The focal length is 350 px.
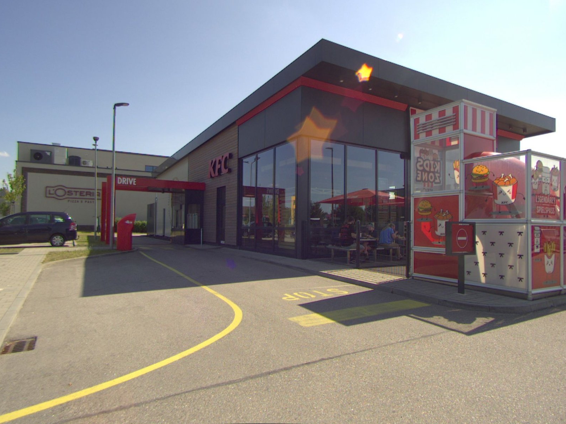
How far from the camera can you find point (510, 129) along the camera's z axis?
19017 mm

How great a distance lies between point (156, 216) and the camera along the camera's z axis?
3069 cm

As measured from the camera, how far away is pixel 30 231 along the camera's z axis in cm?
1517

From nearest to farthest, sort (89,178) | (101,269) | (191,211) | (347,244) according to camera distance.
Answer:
(101,269) → (347,244) → (191,211) → (89,178)

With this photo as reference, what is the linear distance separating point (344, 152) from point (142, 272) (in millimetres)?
8230

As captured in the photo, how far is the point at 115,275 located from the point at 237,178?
879cm

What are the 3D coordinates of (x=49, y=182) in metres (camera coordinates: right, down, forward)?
(-24.90, -3.00, 35.83)

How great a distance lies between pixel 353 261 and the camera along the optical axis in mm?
10588

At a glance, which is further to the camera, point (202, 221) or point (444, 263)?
point (202, 221)

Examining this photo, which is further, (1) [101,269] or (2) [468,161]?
(1) [101,269]

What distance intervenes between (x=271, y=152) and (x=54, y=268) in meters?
8.20

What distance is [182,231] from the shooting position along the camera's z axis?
19.4m

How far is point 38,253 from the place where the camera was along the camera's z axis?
11.6 metres

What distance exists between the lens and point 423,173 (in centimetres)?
869

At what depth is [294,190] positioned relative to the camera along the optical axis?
39.9ft

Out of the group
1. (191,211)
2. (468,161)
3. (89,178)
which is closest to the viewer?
(468,161)

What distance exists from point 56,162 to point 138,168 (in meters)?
8.39

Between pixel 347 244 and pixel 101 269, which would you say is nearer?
pixel 101 269

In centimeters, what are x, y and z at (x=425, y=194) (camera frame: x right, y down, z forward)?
(321, -38, 807)

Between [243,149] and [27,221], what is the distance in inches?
404

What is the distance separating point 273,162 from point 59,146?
3516 centimetres

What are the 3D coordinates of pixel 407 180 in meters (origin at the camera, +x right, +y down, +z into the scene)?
(2.90, -0.71, 8.30)

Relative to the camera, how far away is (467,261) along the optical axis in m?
7.24
